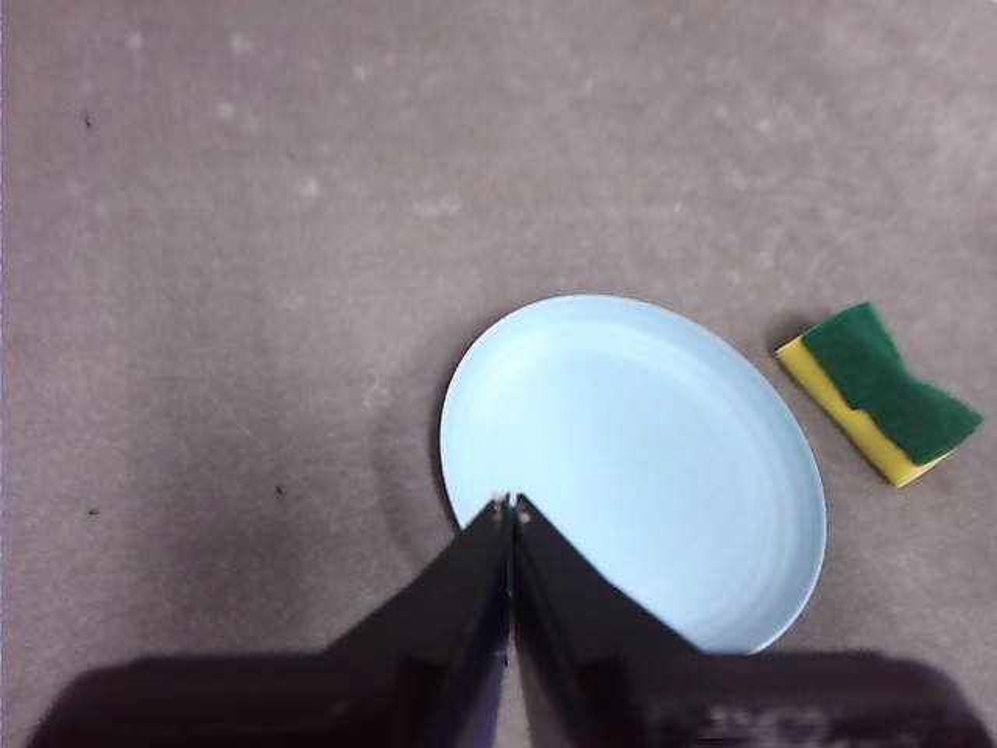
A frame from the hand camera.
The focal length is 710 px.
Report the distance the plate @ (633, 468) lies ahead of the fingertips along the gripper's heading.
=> The forward distance from the fingertips along the approach axis to the plate @ (633, 468) is 0.221 meters.
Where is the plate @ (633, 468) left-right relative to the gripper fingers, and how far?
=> The lateral move that lines the hand up with the plate @ (633, 468) is 0.065 meters to the right.
